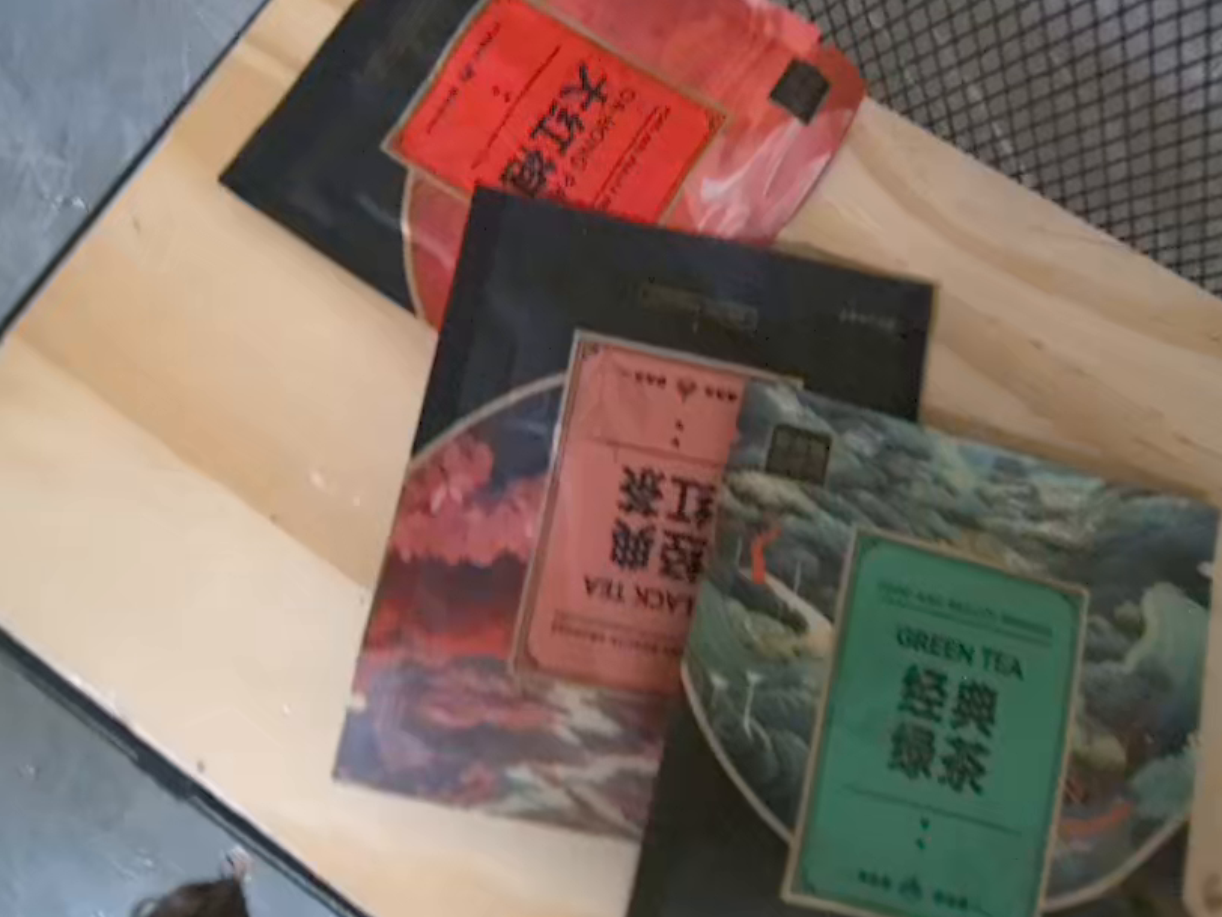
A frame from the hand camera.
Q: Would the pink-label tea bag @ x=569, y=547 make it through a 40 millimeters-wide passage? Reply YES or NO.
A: YES
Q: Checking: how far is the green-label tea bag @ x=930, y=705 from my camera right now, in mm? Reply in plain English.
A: The depth of the green-label tea bag @ x=930, y=705 is 151 millimeters.
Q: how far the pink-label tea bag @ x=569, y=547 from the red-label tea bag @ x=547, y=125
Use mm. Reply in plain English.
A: Measured in 3D, the distance from the pink-label tea bag @ x=569, y=547 to the red-label tea bag @ x=547, y=125 is 68 millimeters.
